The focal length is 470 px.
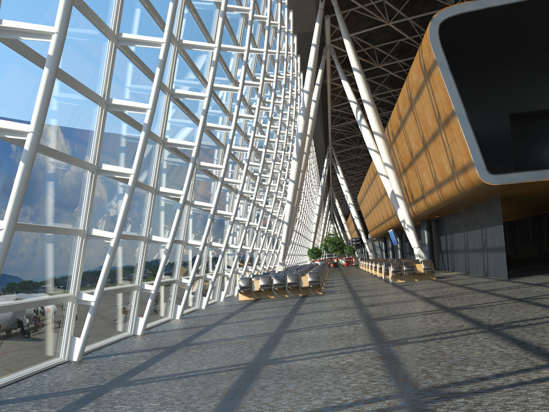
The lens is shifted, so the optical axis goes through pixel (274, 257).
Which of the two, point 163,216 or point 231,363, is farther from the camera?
point 163,216

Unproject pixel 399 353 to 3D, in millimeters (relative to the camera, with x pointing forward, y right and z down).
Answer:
(6394, 1694, 1304)

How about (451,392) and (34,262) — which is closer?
(451,392)

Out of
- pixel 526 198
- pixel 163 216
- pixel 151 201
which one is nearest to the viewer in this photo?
pixel 151 201

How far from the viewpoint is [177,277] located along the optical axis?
1348cm

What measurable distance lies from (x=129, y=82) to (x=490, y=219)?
1486 centimetres

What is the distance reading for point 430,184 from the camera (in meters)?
19.6

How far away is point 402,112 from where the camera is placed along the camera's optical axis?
1990 centimetres

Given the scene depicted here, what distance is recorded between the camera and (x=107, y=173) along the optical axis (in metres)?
8.04

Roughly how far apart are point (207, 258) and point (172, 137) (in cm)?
587

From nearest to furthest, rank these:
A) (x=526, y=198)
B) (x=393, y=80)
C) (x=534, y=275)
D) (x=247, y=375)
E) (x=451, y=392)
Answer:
(x=451, y=392) < (x=247, y=375) < (x=534, y=275) < (x=526, y=198) < (x=393, y=80)

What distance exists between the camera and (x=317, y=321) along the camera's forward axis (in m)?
10.3

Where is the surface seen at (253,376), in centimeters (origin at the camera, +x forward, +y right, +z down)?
(585, -26, 147)

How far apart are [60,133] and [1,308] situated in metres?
2.67

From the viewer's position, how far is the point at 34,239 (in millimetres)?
6841

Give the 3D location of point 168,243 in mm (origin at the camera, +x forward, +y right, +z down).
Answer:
(10659, -2400, -305)

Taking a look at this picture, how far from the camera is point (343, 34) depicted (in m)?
23.3

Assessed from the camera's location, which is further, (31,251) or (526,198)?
(526,198)

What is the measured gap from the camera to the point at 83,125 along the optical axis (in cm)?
760

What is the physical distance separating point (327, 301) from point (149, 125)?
853 centimetres

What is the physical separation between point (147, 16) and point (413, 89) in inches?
439

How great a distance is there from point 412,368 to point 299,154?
20.2 meters

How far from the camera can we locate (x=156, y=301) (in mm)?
12176
